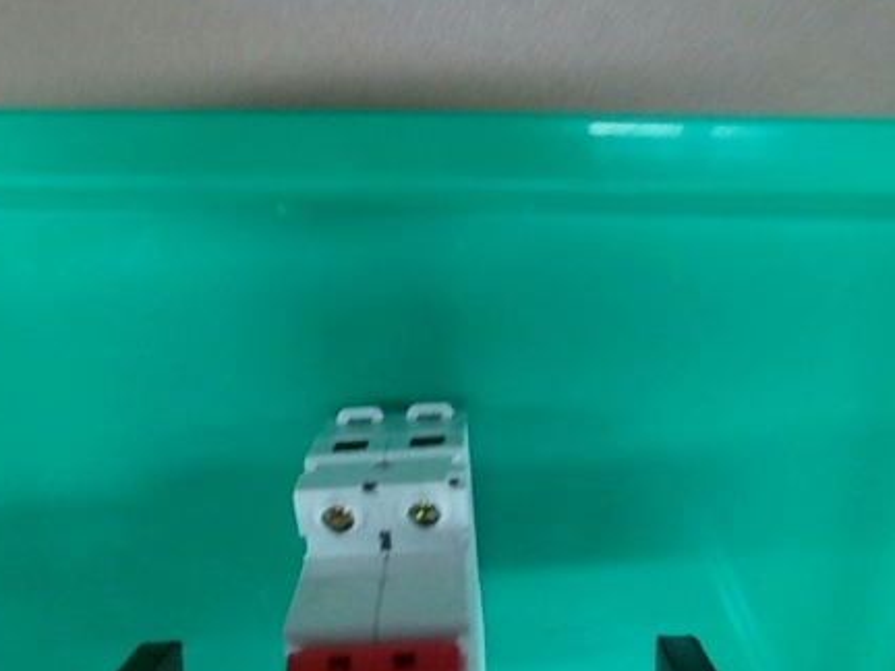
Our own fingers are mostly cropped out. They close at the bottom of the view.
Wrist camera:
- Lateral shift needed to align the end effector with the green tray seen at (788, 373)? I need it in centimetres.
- Right 9.0 cm
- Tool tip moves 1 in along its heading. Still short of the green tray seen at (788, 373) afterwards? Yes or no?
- Yes
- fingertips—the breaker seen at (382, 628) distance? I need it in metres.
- 0.017 m
